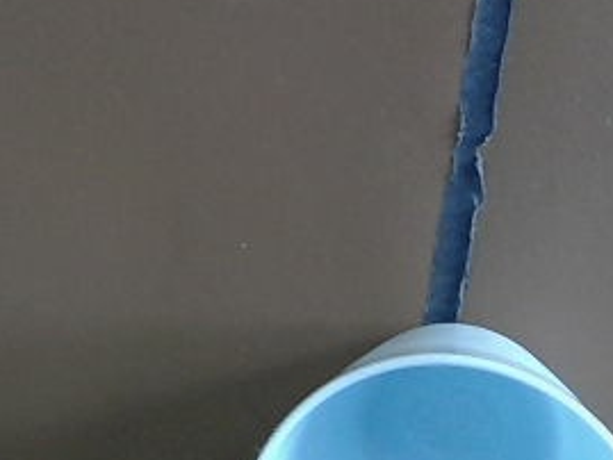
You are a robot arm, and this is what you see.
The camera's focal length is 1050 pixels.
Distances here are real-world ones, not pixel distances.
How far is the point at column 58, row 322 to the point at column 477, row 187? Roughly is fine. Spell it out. twelve centimetres
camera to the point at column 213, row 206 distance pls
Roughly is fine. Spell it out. twenty-nine centimetres
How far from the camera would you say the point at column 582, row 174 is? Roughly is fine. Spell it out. twenty-seven centimetres
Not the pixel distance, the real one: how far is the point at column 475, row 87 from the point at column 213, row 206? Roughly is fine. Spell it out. eight centimetres
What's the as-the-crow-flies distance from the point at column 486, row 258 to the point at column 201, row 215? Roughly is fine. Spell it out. eight centimetres
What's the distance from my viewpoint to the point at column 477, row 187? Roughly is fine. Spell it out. twenty-seven centimetres
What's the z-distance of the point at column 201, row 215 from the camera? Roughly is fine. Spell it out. twenty-nine centimetres
